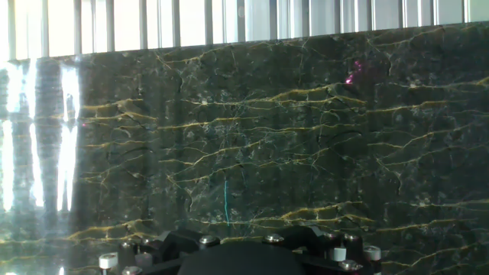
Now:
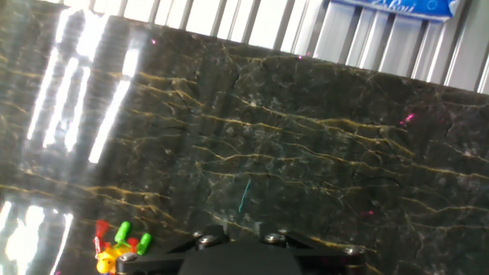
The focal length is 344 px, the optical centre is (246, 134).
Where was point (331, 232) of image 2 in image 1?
[315, 198]
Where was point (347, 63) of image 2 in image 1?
[278, 37]
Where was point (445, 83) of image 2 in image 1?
[373, 28]
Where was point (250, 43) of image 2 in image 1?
[182, 44]
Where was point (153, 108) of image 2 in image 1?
[107, 137]
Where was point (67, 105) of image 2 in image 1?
[19, 162]
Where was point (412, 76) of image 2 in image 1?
[341, 31]
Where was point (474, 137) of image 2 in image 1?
[413, 69]
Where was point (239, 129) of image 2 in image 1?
[199, 130]
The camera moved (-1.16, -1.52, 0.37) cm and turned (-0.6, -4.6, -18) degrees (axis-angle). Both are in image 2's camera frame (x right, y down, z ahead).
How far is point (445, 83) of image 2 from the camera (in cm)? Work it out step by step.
In image 1: (373, 28)
Lens distortion: small
Without the rotation = (373, 28) rotated by (0.6, 4.6, 18) degrees = (434, 71)
Parallax in y = 71 - 83 = -12 px
Pixels from centre = 71 - 134 = -63 px
Depth = (focal length × move down - pixels from centre × move ahead) / parallax = (344 × (-1.52) - (-63) × 0.37) / (-12) = (-522.88 - (-23.31)) / (-12) = -499.57 / (-12) = 41.6 cm
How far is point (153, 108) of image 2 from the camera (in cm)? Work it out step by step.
In image 1: (107, 137)
Lens distortion: small
Without the rotation = (107, 137) rotated by (0.6, 4.6, 18) degrees = (144, 96)
Parallax in y = 96 - 108 = -12 px
Pixels from centre = 96 - 134 = -38 px
Depth = (focal length × move down - pixels from centre × move ahead) / parallax = (344 × (-1.52) - (-38) × 0.37) / (-12) = (-522.88 - (-14.06)) / (-12) = -508.82 / (-12) = 42.4 cm
